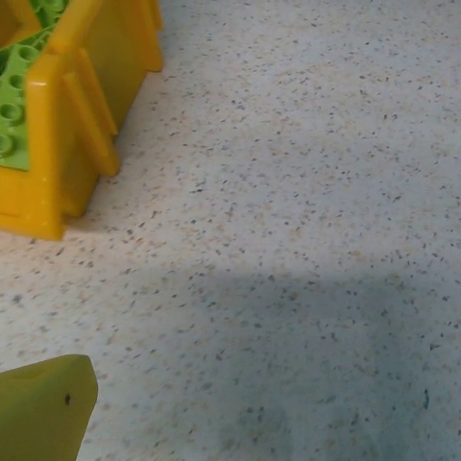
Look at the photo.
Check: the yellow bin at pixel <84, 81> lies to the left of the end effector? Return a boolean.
True

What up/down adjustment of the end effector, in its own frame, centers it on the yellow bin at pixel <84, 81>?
Up 6.0 cm

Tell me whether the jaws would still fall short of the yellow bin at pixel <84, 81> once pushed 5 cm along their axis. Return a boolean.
True

